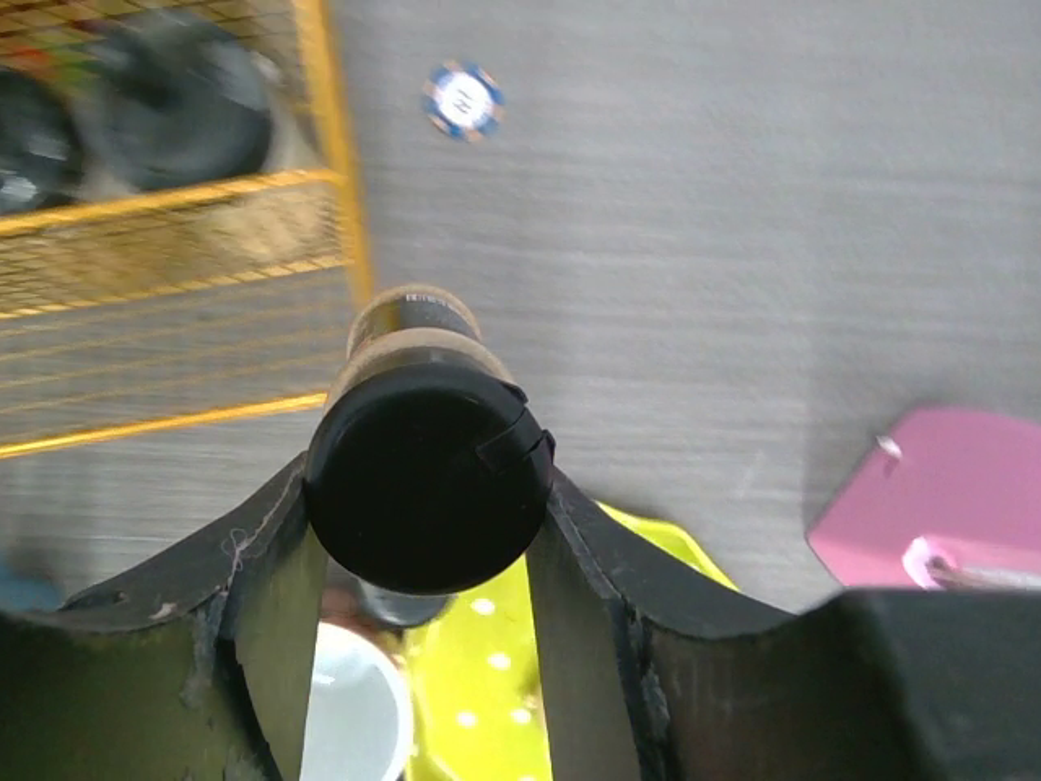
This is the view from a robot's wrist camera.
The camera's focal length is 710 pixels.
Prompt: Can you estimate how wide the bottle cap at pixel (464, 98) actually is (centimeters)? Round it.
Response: 4 centimetres wide.

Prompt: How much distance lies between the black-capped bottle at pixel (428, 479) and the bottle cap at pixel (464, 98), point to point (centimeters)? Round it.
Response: Approximately 32 centimetres.

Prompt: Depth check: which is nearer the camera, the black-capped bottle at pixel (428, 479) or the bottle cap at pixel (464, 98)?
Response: That's the black-capped bottle.

